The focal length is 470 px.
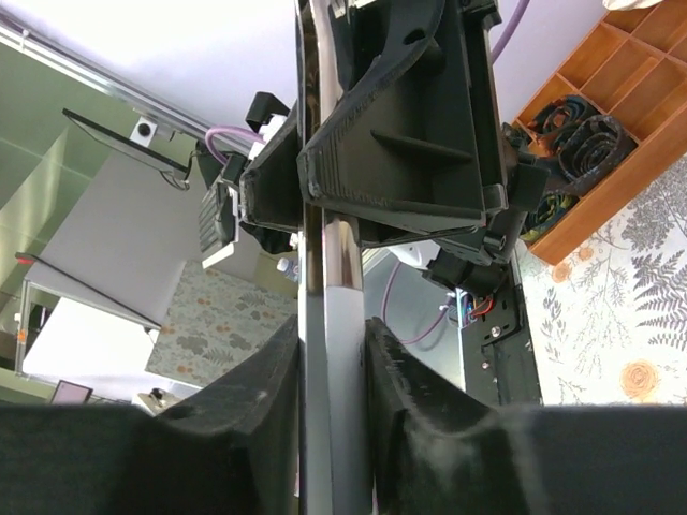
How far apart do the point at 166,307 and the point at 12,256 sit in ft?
8.121

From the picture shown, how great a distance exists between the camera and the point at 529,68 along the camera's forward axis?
73.4 cm

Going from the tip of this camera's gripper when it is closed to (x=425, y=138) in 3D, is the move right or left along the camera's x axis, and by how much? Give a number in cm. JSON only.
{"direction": "right", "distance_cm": 3.1}

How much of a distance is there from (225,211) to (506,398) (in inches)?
24.34

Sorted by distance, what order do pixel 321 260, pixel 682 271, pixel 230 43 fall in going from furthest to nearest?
pixel 230 43, pixel 682 271, pixel 321 260

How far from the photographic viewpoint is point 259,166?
120 millimetres

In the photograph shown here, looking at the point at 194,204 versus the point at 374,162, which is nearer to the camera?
the point at 374,162

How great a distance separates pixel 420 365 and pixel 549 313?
55.5cm

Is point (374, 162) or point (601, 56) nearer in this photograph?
point (374, 162)

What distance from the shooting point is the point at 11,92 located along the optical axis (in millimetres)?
2703

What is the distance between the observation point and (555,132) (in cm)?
61.2

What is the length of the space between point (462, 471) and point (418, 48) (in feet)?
0.440

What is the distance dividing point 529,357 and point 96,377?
2568 millimetres

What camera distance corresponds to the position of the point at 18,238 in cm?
368.4

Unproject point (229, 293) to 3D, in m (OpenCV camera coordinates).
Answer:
(-0.623, 0.197, 2.525)

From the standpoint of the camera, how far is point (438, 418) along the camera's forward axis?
6.6 centimetres

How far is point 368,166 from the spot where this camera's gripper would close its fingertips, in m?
0.051

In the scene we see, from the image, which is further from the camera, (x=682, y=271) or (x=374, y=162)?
(x=682, y=271)

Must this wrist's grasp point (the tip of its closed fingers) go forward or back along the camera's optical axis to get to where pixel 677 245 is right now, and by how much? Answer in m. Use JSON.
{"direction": "forward", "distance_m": 0.331}

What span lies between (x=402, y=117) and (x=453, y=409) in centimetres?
10.2

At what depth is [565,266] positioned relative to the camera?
1.966 ft

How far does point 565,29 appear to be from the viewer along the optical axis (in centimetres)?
68.5

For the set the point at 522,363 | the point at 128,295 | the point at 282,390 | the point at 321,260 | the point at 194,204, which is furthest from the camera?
the point at 194,204

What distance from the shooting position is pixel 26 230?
3.605m

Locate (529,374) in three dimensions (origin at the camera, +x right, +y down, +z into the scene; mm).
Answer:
(231, 146, 575)

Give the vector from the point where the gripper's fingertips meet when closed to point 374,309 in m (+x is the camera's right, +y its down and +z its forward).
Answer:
(0.069, 0.094, 0.867)

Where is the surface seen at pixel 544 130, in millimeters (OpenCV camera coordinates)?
(277, -175, 641)
